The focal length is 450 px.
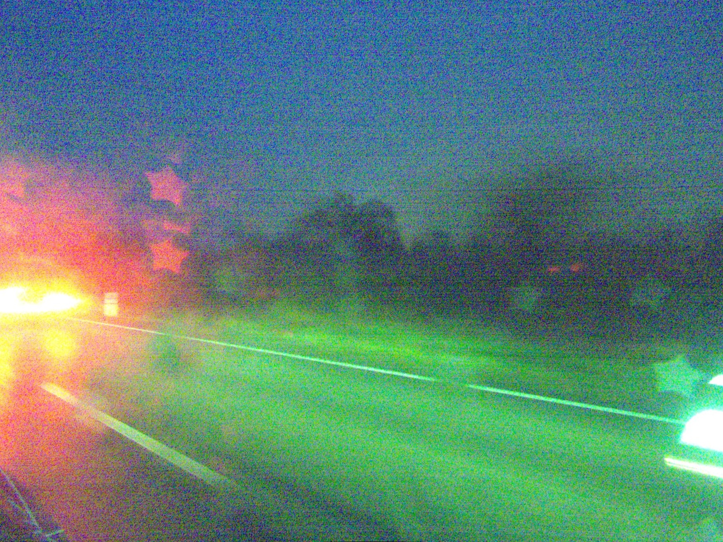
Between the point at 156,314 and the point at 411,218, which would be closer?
the point at 411,218

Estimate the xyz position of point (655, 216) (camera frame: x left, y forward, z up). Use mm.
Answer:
(-5347, 8023, 970)

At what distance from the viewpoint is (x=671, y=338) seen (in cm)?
761

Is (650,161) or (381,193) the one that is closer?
(650,161)

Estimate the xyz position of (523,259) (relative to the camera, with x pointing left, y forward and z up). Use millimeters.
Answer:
(-3655, 10036, 253)

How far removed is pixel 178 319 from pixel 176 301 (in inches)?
111

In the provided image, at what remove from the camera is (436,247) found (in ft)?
40.0

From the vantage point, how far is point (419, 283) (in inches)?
468

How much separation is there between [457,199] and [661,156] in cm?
413

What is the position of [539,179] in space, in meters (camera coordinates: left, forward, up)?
(-3.98, 9.93, 1.99)

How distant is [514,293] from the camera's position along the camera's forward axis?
382 inches

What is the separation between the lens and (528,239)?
9707 millimetres

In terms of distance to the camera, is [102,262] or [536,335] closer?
[536,335]

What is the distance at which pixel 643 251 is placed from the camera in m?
8.16

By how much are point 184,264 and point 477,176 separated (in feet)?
50.3

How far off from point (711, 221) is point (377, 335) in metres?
7.33

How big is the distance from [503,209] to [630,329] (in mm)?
3548

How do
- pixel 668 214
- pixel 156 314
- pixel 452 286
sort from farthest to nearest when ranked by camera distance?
pixel 156 314
pixel 452 286
pixel 668 214

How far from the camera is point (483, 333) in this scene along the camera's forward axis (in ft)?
32.2

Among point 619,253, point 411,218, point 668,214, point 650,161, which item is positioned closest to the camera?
point 668,214

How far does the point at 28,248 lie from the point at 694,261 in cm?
4869

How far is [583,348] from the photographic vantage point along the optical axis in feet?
27.9

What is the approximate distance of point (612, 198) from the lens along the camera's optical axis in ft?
29.0
